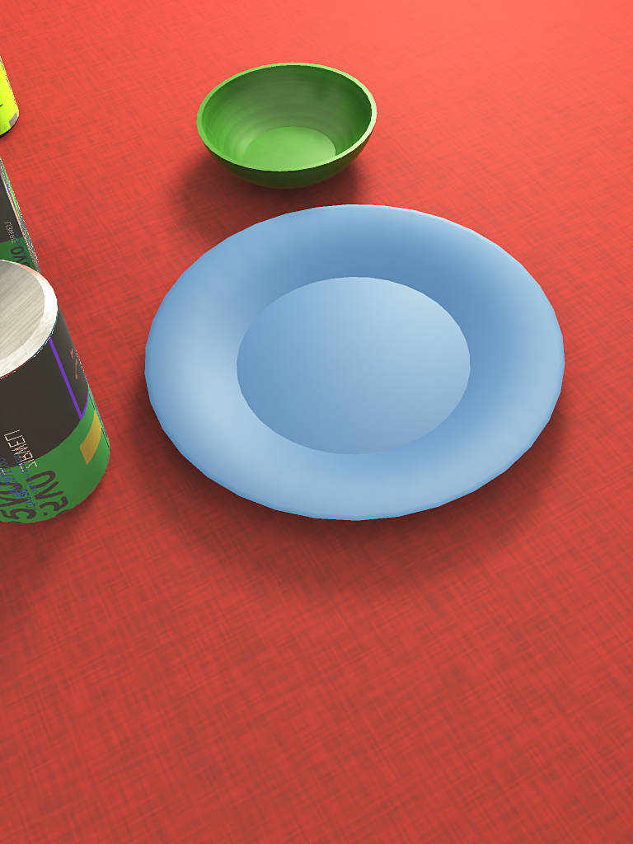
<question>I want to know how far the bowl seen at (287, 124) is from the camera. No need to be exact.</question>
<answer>63 centimeters.</answer>
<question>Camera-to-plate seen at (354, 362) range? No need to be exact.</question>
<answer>51 centimeters.</answer>
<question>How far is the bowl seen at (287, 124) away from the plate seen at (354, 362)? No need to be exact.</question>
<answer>21 centimeters.</answer>
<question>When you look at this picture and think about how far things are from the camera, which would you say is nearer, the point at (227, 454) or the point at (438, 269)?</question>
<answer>The point at (227, 454).</answer>
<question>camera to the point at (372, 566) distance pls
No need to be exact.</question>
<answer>44 centimeters.</answer>
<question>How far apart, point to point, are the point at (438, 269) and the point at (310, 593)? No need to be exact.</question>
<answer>21 centimeters.</answer>
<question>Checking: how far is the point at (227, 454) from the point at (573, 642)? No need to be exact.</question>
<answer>18 centimeters.</answer>
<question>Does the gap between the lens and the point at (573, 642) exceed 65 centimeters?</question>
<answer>No.</answer>
